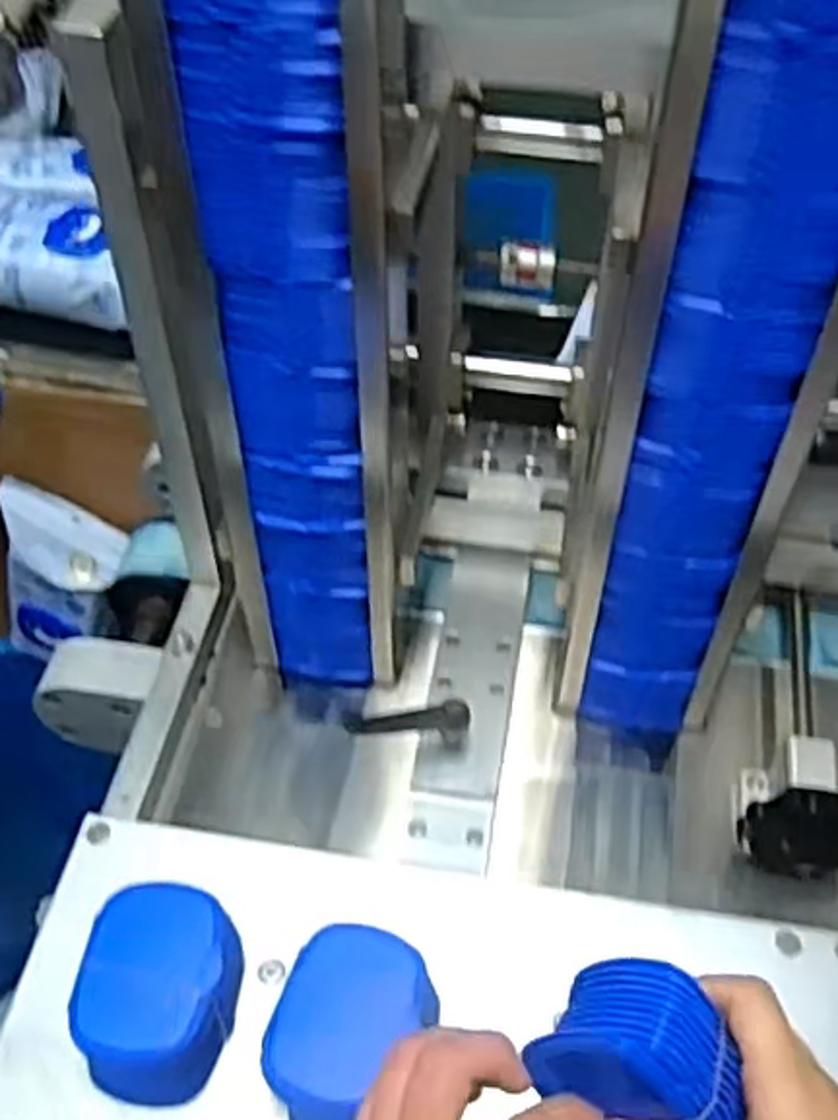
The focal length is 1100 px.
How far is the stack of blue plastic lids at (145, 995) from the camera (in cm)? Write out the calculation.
Edges: (156, 883), (156, 1108)
Real size ≈ 10.7 cm
Apparent size = 1108 − 883 = 225 px
Distance from the camera = focal length × real size ÷ apparent size = 1100 × 10.7 ÷ 225 = 52.3 cm
